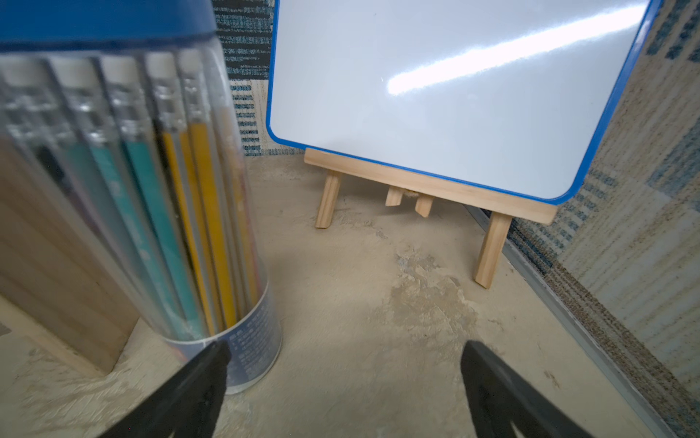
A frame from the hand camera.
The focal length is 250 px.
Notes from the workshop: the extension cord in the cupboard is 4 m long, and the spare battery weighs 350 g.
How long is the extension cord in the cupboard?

The extension cord in the cupboard is 4 m long.

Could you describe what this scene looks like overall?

A clear tube full of pencils with white erasers stands on a worn beige surface at the left, near a piece of light wood. Behind it, a blank board rests on a small wooden stand, with patterned fabric in the background. Two dark gripper fingers reach in from the bottom edge.

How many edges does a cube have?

A cube has 12 edges.

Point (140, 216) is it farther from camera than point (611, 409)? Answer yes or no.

no

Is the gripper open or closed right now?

The gripper is open, with a wide gap between its two dark fingers.

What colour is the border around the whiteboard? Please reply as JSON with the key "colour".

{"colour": "blue"}

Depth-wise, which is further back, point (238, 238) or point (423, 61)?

point (423, 61)

